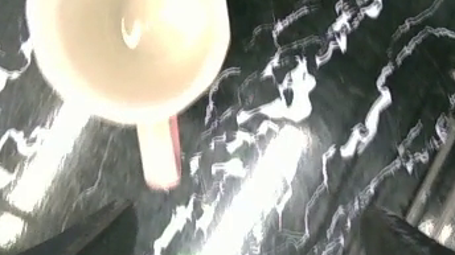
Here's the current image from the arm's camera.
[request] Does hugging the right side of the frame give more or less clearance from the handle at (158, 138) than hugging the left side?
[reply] More
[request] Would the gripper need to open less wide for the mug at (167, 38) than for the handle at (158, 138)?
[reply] No
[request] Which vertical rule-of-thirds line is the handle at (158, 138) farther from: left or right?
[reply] Right
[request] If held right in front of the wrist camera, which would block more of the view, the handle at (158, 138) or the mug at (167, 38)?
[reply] The mug
